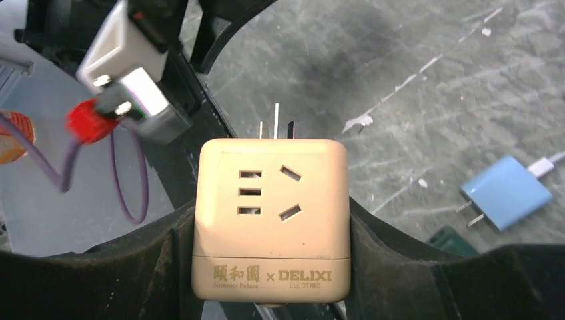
Operator: Once the picture is given a quarter turn to the left, is the beige cube socket located at column 271, row 253 positioned lower or higher than the light blue charger located at column 507, row 193?
Robot: lower
Operator: Which way would a fan aimed from the beige cube socket located at column 271, row 253 at the light blue charger located at column 507, row 193 push the air, right or left as seen by the camera?
Robot: right
Operator: Judging sizes from this photo as if everything were the same distance away, would you underestimate or overestimate the size of the light blue charger located at column 507, row 193 relative to the beige cube socket located at column 271, row 253?
Robot: underestimate
Operator: If a point cloud filter discards everything beyond a cutoff distance, which of the beige cube socket located at column 271, row 253 or the light blue charger located at column 507, row 193 could survive while the other is cut?
Robot: the beige cube socket
